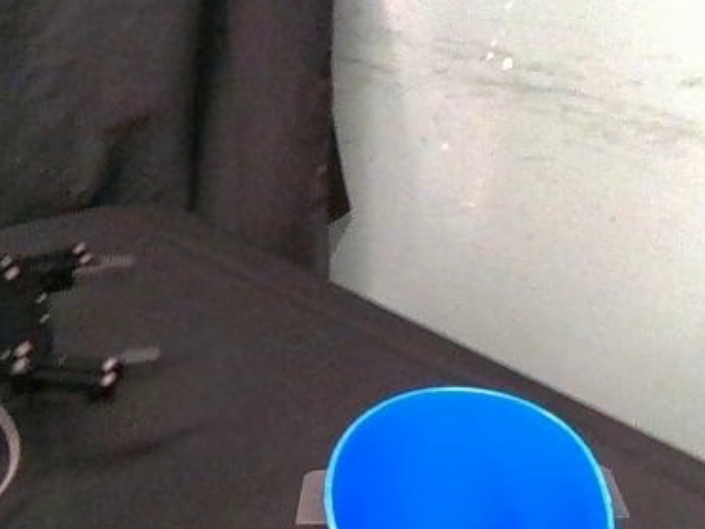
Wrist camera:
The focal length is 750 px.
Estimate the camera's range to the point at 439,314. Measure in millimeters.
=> 1020 mm
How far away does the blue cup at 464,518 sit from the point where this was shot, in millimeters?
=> 185 mm
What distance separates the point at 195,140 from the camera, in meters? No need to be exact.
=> 0.94 m
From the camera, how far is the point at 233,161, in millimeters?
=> 953 mm
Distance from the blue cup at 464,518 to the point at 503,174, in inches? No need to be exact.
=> 29 in
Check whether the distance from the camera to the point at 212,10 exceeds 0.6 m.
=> Yes
